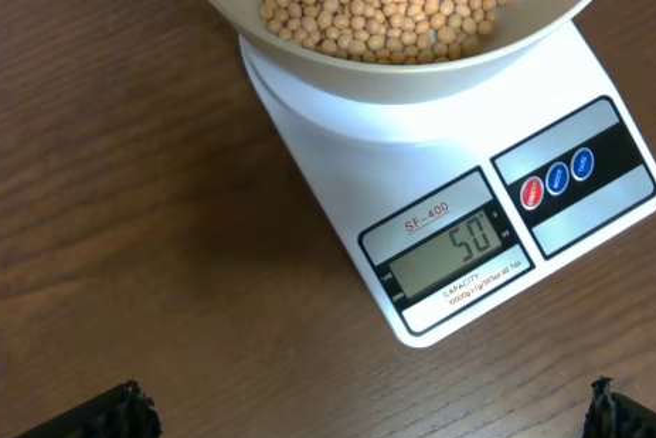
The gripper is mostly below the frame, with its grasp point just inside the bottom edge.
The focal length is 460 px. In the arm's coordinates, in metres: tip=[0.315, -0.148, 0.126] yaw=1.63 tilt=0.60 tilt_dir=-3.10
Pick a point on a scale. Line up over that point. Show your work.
Scale: pixel (475, 184)
Spot straight below the gripper: (368, 363)
Offset right in the image ≈ 0.049 m
Offset up in the image ≈ 0.083 m
Image right, in the arm's axes = (cos(yaw), sin(yaw)) = (cos(1.63), sin(1.63)) = (-0.059, 0.998)
Image up, in the arm's axes = (-sin(yaw), cos(yaw)) = (-0.998, -0.059)
Move = offset right × image right + offset up × image up = 0.049 × (-0.059, 0.998) + 0.083 × (-0.998, -0.059) = (-0.086, 0.044) m
Goal = tip + move = (0.315, -0.148) + (-0.086, 0.044) = (0.229, -0.104) m
Distance to move = √((-0.086)² + 0.044²) = 0.097 m
Lined up before the move (within 0.02 m)? 0.097 ≥ 0.02, so no
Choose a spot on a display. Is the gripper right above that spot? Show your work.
Display: pixel (469, 240)
Spot straight below the gripper: (368, 363)
Offset right in the image ≈ 0.047 m
Offset up in the image ≈ 0.058 m
Image right, in the arm's axes = (cos(yaw), sin(yaw)) = (cos(1.63), sin(1.63)) = (-0.059, 0.998)
Image up, in the arm's axes = (-sin(yaw), cos(yaw)) = (-0.998, -0.059)
Move = offset right × image right + offset up × image up = 0.047 × (-0.059, 0.998) + 0.058 × (-0.998, -0.059) = (-0.061, 0.043) m
Goal = tip + move = (0.315, -0.148) + (-0.061, 0.043) = (0.254, -0.105) m
Distance to move = √((-0.061)² + 0.043²) = 0.075 m
Lined up (within 0.02 m)? 0.075 ≥ 0.02, so no
